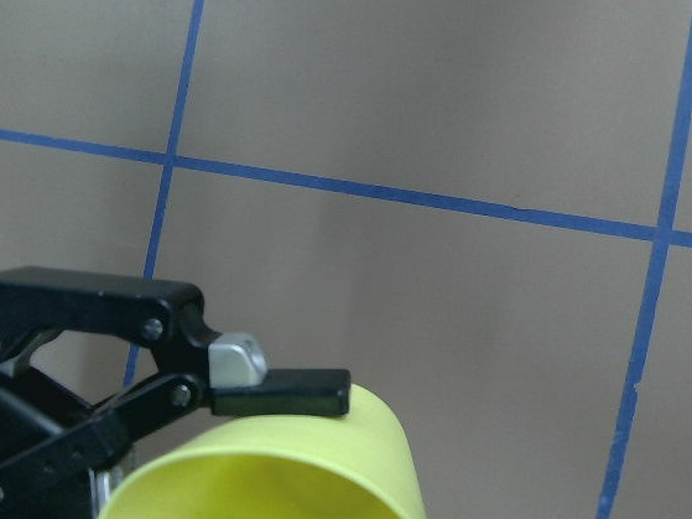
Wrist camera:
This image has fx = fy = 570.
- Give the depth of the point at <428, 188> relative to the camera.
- I'd estimate 437 mm.
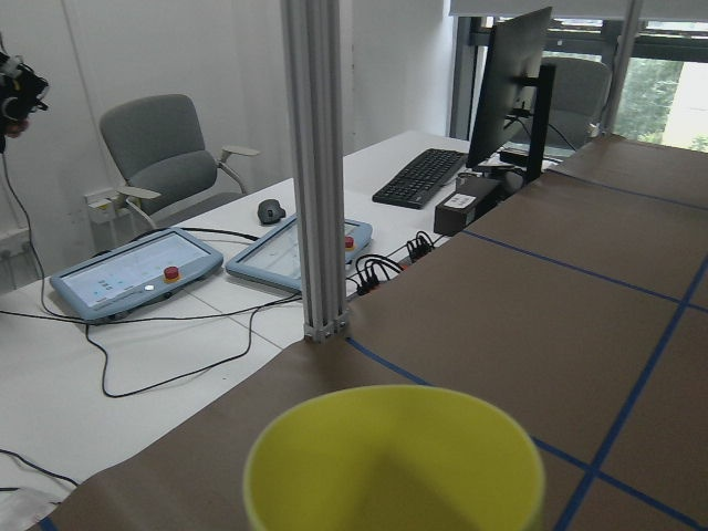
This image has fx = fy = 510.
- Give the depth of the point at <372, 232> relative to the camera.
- I'd estimate 1243 mm.
